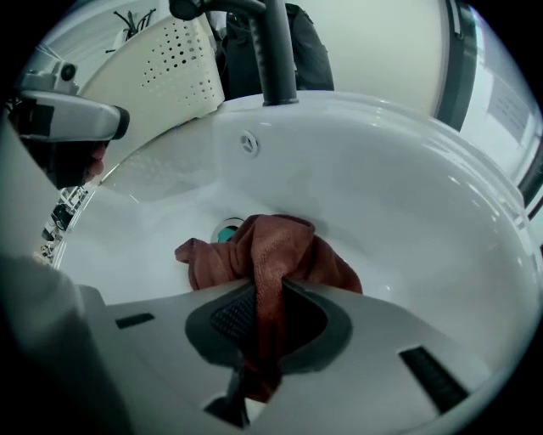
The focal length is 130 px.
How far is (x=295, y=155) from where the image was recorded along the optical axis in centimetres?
10.7

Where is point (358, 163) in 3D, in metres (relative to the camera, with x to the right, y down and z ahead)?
(0.062, -0.037, 0.076)

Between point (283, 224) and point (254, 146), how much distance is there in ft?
0.298

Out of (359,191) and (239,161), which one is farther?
(239,161)

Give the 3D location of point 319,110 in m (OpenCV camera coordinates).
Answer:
(0.040, -0.086, 0.084)

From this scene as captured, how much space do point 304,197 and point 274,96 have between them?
12.0 cm

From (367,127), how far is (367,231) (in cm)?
8.1

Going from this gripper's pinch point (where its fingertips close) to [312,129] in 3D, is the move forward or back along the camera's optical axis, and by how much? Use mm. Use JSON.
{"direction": "back", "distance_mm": 21}

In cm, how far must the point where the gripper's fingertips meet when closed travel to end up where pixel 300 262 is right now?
3.6

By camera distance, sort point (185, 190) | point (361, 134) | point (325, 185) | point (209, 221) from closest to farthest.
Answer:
point (361, 134), point (325, 185), point (209, 221), point (185, 190)

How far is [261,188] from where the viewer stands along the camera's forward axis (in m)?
0.160

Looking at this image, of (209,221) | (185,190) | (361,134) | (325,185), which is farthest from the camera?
(185,190)

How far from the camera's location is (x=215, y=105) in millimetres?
142

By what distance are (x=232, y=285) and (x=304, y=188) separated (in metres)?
0.105

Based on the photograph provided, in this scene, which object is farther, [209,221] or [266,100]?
[209,221]

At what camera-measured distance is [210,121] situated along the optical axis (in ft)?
0.500

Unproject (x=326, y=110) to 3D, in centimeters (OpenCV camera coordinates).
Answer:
(4.6, -8.5, 8.2)

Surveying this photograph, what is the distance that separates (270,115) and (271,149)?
0.034 meters

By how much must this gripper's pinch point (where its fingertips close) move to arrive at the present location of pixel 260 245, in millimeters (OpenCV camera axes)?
(-2, -27, 0)

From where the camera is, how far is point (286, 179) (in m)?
0.128

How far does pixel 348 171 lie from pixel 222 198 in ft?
0.635

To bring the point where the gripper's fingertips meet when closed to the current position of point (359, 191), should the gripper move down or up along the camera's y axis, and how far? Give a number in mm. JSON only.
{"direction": "up", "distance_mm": 71}

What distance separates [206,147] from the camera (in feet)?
0.596

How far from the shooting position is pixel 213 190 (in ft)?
0.753

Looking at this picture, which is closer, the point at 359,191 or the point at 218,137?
the point at 359,191

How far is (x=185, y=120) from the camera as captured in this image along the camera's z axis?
139 millimetres

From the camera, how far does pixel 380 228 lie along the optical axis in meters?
0.084
